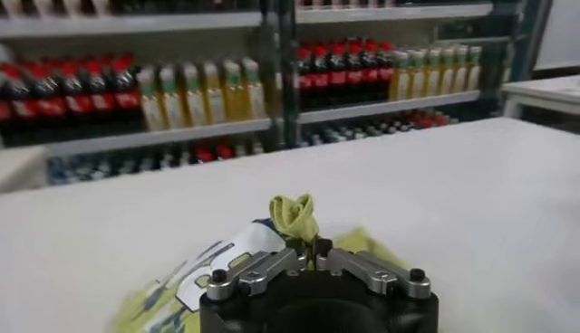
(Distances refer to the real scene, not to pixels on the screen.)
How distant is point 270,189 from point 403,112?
1195 mm

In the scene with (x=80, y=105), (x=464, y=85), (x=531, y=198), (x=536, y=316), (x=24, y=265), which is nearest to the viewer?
(x=536, y=316)

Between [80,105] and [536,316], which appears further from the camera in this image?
[80,105]

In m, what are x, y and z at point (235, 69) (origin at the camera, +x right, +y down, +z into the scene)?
(-0.191, -0.354, 1.036)

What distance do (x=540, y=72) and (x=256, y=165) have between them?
263.6 centimetres

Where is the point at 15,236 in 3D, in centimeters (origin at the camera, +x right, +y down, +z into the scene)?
(-37.1, 8.8, 40.1)

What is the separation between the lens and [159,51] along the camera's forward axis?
46.80 inches

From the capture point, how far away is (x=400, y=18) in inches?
44.08

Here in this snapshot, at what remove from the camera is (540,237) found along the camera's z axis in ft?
1.196

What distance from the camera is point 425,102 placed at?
4.172ft

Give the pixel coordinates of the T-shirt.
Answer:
(294, 214)

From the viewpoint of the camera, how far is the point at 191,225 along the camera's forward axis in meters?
0.410

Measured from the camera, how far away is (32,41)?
1058 millimetres

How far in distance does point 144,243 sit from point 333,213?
0.829 feet

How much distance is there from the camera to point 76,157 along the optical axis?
114.1 cm

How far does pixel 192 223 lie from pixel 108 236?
10.9cm

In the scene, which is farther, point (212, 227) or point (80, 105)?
point (80, 105)

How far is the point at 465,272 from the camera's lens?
1.045ft
